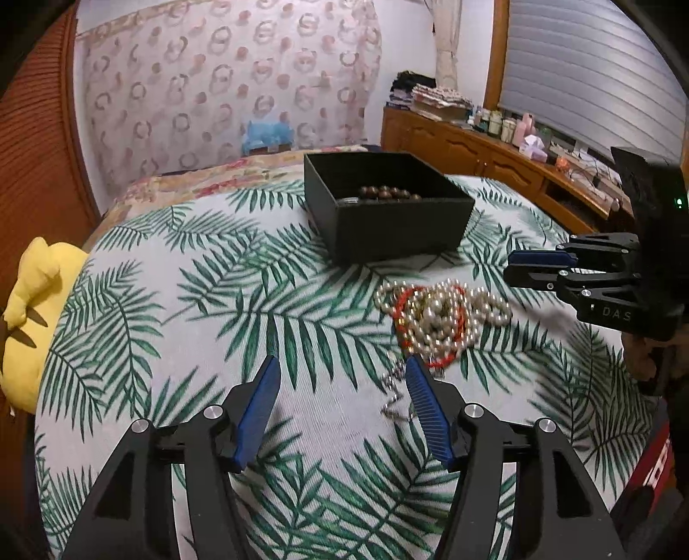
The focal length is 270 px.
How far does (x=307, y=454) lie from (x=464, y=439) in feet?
0.274

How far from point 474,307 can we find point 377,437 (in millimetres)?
117

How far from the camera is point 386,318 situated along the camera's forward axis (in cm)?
18.1

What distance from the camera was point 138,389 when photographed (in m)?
0.125

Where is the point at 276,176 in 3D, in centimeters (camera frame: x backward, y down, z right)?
(-105.6, -51.1, -29.5)

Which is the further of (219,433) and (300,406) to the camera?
(300,406)

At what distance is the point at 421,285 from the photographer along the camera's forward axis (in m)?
0.206

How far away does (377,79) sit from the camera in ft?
5.361

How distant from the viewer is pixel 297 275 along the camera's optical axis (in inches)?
8.04

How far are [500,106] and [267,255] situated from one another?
81.63 inches

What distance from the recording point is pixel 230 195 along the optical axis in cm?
30.0

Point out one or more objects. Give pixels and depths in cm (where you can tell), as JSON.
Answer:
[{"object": "wooden dresser", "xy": [495, 160], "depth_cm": 111.9}, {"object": "yellow plush toy", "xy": [30, 301]}, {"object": "brown bead bracelet", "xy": [387, 192]}, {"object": "red bead string", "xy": [461, 316]}, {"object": "thin silver chain", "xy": [394, 388]}, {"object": "black open box", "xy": [401, 232], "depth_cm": 20.4}]

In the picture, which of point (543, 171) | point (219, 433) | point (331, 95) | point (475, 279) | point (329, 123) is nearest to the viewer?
point (219, 433)

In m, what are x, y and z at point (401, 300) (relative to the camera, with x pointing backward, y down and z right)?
(-0.183, 0.005, 0.040)

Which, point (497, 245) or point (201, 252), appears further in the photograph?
point (497, 245)

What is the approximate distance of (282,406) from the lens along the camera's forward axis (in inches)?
5.26

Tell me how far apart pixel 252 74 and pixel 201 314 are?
6.662 feet

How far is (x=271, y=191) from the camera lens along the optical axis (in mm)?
308
